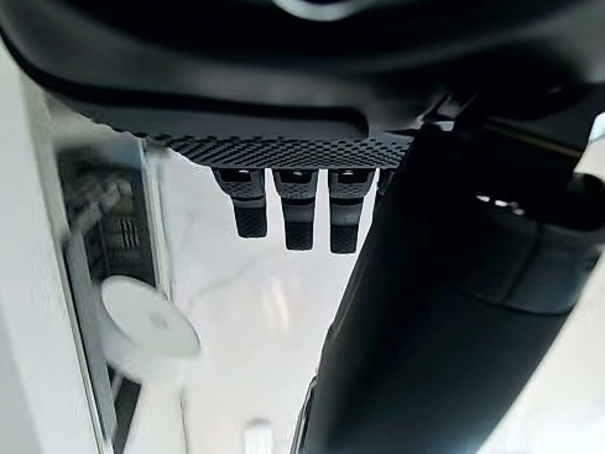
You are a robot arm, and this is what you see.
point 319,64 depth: 5.4 centimetres
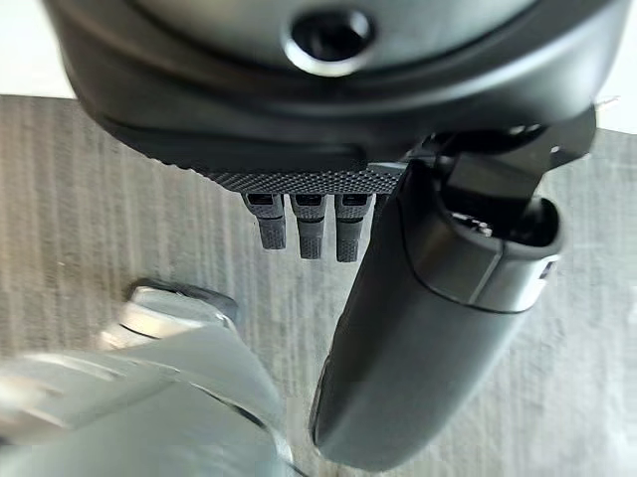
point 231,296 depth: 59.2 centimetres
